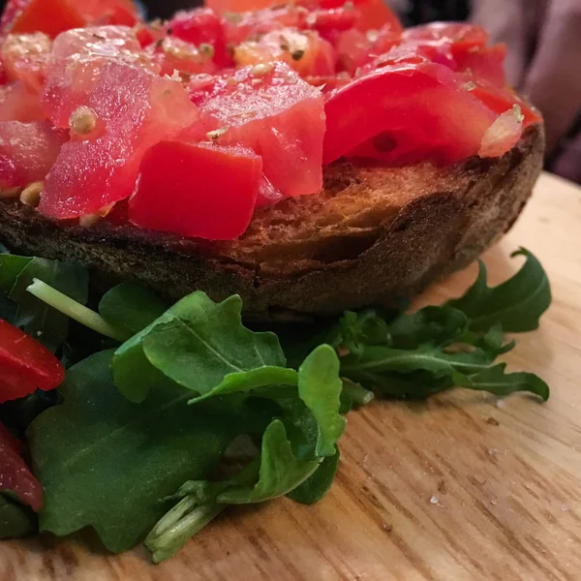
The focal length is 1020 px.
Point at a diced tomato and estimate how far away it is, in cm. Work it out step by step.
Pixel: (405, 117)
Edges: (327, 119), (494, 115)
Apparent size = √((494 - 327)² + (119 - 115)²) = 167 px
Physical size ≈ 2.9 cm
Depth = focal length · physical size / apparent size = 1020 · 2.9 / 167 = 17.7 cm
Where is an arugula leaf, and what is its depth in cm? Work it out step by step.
Pixel: (123, 452)
Edges: (42, 481), (268, 417)
Apparent size = √((268 - 42)² + (481 - 417)²) = 235 px
Physical size ≈ 3.8 cm
Depth = focal length · physical size / apparent size = 1020 · 3.8 / 235 = 16.5 cm
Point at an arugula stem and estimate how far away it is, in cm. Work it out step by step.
Pixel: (75, 310)
Edges: (30, 285), (126, 340)
Apparent size = √((126 - 30)² + (340 - 285)²) = 111 px
Physical size ≈ 1.9 cm
Depth = focal length · physical size / apparent size = 1020 · 1.9 / 111 = 17.5 cm
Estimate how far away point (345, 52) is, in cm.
21.4
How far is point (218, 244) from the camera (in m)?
0.17
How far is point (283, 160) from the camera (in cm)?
17.2
